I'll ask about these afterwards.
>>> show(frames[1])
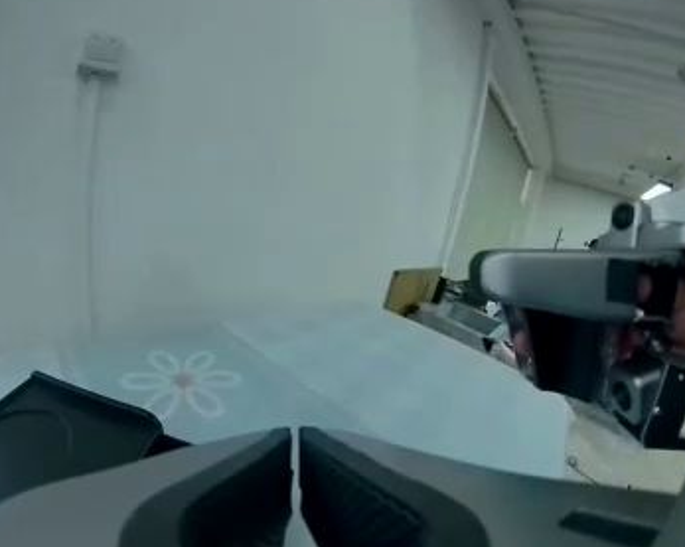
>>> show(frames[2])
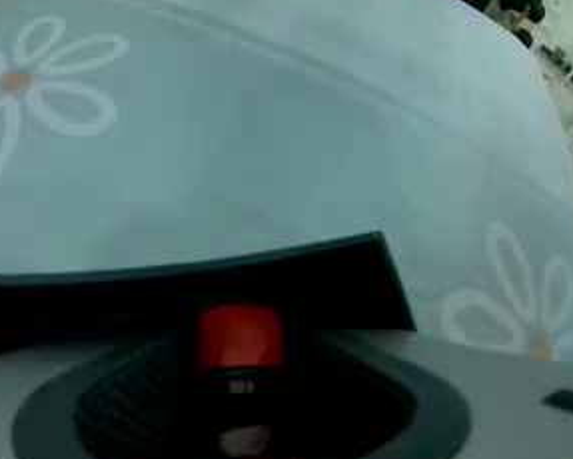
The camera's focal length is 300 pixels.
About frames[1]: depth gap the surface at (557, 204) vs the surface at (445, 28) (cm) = 306
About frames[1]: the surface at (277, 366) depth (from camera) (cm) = 44
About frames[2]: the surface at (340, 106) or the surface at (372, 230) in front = surface at (372, 230)
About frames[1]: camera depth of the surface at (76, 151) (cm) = 42
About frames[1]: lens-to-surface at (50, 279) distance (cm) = 44
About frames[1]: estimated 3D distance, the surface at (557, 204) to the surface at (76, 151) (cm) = 564
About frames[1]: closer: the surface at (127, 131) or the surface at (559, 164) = surface at (127, 131)
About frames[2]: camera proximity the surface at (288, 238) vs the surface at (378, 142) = surface at (288, 238)
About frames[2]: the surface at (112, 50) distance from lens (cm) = 16
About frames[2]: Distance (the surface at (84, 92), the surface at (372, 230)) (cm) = 18
